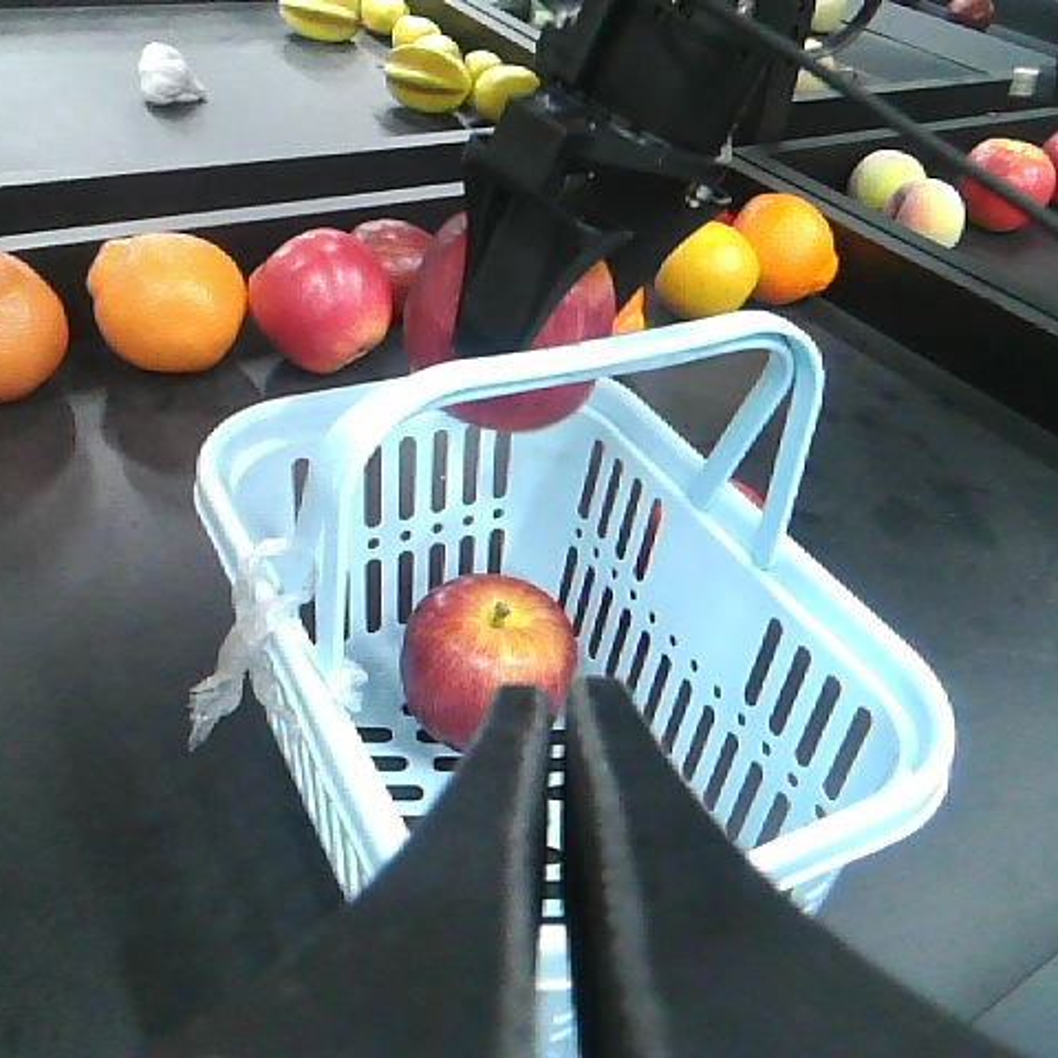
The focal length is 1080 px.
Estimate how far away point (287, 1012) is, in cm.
6.0
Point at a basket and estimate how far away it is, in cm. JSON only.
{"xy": [631, 534], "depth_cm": 48.6}
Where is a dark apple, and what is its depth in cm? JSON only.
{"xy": [483, 633], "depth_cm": 46.9}
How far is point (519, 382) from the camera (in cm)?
30.4
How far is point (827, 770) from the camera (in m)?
0.396
